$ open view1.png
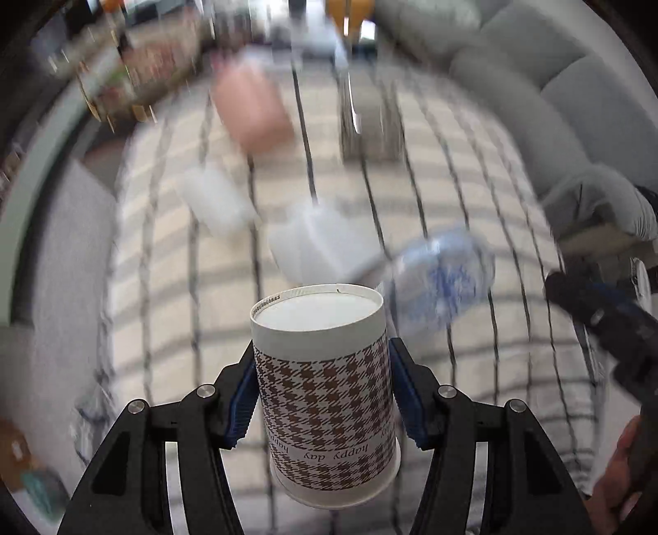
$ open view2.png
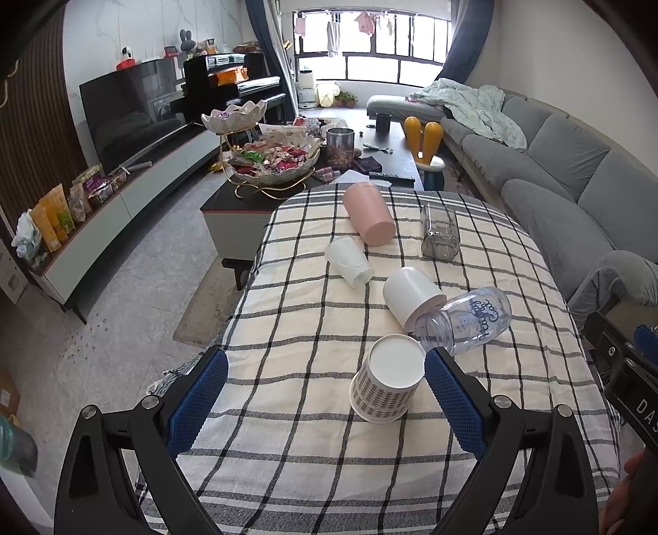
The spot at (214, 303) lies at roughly 0.960 metres from the camera.
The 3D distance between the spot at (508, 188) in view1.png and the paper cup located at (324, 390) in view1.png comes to 0.357 metres.
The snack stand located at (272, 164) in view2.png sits 0.676 metres from the camera.
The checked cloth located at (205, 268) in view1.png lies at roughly 0.208 metres from the camera.
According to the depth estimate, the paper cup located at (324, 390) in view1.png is 0.075 metres from the camera.
